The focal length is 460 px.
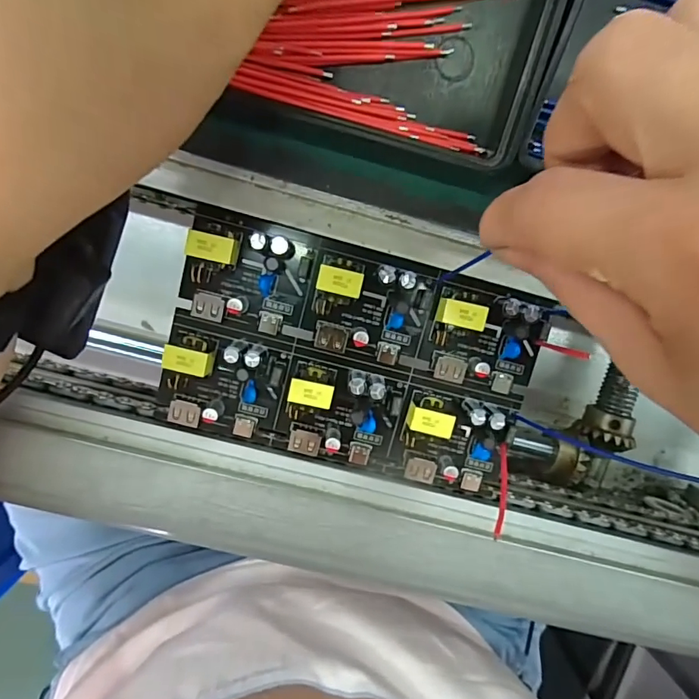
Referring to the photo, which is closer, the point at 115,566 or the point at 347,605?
the point at 347,605

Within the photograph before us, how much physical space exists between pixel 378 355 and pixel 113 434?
0.382 feet

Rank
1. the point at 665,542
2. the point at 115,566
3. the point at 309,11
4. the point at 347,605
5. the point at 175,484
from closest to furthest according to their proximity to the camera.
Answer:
the point at 309,11 < the point at 175,484 < the point at 665,542 < the point at 347,605 < the point at 115,566

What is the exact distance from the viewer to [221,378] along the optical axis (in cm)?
20.1

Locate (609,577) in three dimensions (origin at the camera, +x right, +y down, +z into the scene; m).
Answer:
(0.118, 0.103, 0.210)

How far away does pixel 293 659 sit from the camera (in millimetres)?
226

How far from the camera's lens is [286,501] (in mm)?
195

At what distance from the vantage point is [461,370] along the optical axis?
0.648 feet

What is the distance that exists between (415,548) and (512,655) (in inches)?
9.77

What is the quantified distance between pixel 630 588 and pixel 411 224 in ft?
0.63

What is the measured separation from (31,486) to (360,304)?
15.5 cm

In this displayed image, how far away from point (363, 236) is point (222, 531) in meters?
0.14

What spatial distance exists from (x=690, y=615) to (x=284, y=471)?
20.1 cm

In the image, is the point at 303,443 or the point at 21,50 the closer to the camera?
the point at 21,50

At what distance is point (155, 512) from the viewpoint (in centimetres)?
19.5

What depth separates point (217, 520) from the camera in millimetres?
195

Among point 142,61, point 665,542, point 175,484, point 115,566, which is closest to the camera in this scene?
point 142,61

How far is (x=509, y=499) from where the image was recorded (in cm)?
21.5

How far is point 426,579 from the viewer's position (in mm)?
207

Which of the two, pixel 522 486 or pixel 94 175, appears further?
pixel 522 486

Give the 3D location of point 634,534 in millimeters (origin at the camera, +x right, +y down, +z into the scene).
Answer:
(134, 87, 219)

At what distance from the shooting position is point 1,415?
189 millimetres

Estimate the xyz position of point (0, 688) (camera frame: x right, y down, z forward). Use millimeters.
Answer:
(-581, 564, 773)
